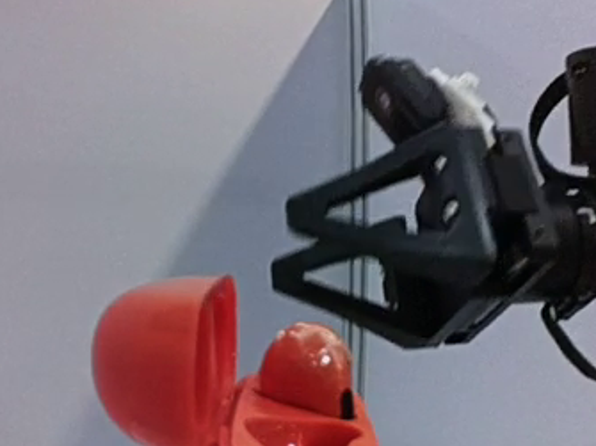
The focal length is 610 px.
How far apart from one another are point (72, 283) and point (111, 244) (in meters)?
0.069

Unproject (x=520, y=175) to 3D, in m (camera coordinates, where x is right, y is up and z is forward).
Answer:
(0.088, 0.019, 0.230)

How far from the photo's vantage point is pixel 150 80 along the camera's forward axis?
72.4 cm

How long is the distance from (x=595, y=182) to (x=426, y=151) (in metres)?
0.108

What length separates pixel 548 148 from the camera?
848mm

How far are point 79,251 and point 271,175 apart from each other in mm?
341

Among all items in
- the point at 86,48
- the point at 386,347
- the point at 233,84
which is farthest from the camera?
the point at 386,347

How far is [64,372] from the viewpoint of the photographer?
637 millimetres

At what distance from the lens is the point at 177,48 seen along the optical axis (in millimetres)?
753

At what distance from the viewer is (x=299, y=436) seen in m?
0.074

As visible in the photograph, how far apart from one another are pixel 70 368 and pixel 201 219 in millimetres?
266

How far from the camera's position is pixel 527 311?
0.869 meters

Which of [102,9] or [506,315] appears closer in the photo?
[102,9]

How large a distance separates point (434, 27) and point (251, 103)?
353 mm

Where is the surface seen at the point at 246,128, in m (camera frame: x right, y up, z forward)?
(-0.073, 0.135, 0.860)

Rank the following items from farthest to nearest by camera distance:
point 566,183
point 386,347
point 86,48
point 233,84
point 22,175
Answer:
point 386,347, point 233,84, point 86,48, point 22,175, point 566,183

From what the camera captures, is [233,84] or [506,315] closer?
[233,84]

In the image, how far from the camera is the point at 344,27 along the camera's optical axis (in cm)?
104.5

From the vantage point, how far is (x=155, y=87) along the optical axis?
730 mm

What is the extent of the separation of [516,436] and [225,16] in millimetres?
768

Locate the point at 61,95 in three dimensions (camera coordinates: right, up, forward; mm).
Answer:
(-261, 144, 628)

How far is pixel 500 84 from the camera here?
897 mm

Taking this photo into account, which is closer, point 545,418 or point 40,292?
point 40,292
